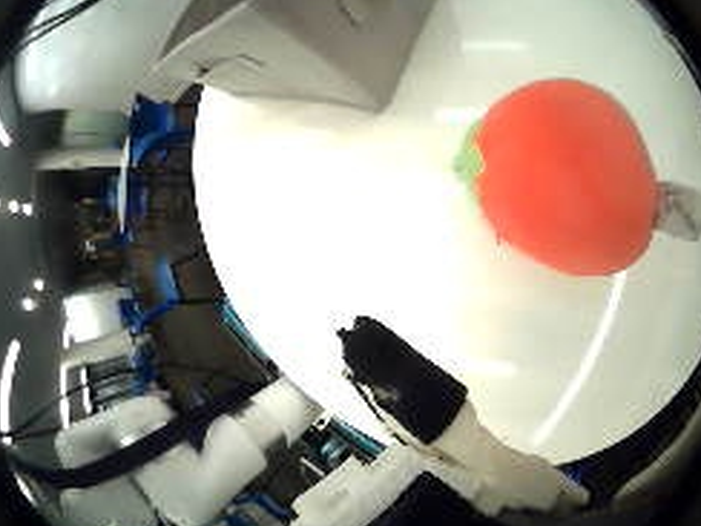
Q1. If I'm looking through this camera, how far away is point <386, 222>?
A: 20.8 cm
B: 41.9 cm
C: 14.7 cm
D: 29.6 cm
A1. A

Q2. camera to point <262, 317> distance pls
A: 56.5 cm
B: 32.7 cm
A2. B

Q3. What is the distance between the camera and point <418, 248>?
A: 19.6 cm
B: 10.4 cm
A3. A

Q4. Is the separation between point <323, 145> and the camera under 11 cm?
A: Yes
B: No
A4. B

